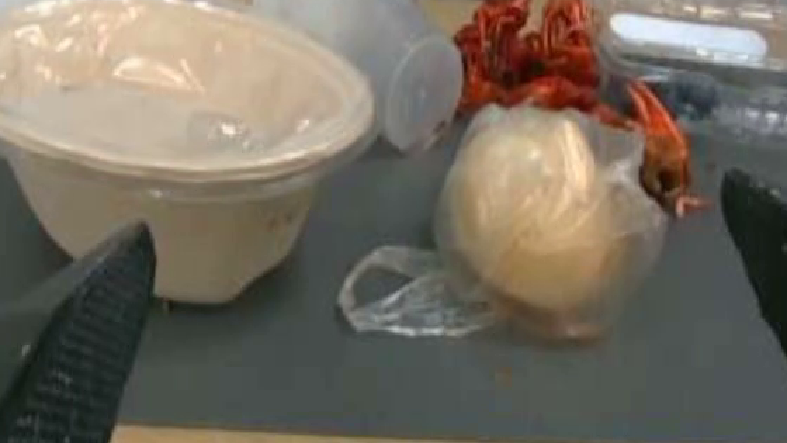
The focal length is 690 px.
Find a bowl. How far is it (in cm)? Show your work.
Location: (173, 108)
Edge pixels: (50, 235), (222, 0)
Span in the image = √((222 − 50)² + (235 − 0)²) = 291 px
True span ≈ 13.2 cm
Depth = focal length × true span ÷ span in the image = 690 × 13.2 ÷ 291 = 31.3 cm
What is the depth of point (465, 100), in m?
0.463
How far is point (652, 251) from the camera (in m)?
0.275
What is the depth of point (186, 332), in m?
0.266
